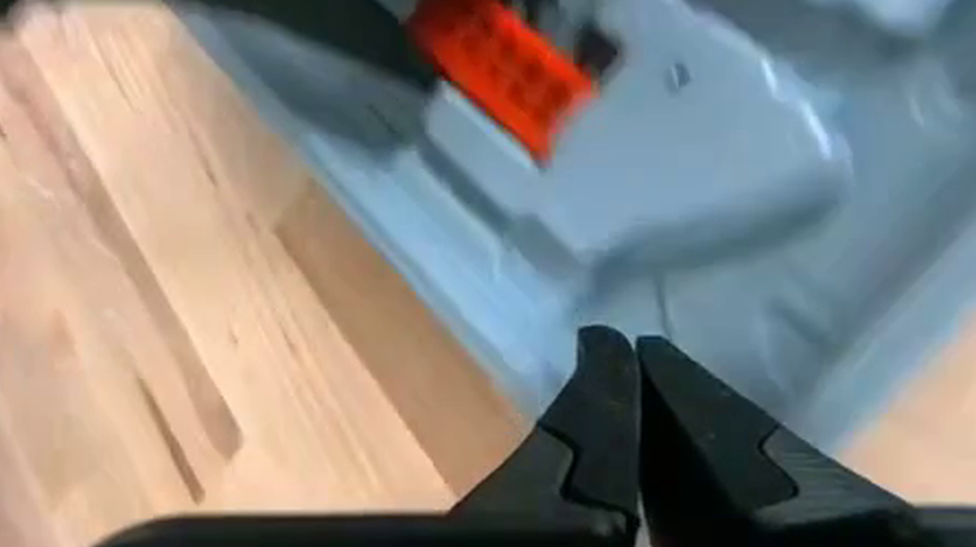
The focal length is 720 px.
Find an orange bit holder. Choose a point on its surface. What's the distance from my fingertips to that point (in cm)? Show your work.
Where the fingertips would meet: at (642, 372), depth ≈ 10.9 cm
Orange bit holder: at (502, 64), depth ≈ 15.2 cm
Forward = object depth - fingertip depth = 15.2 - 10.9 = 4.3 cm
Right of the fingertips ≈ -2.6 cm
Down from the fingertips ≈ -5.8 cm
Total distance = √(forward² + right² + down²) = √(4.3² + (-2.6)² + (-5.8)²) = 7.7 cm
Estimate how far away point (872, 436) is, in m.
0.12
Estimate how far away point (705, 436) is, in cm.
7.3
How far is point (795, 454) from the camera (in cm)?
6.9
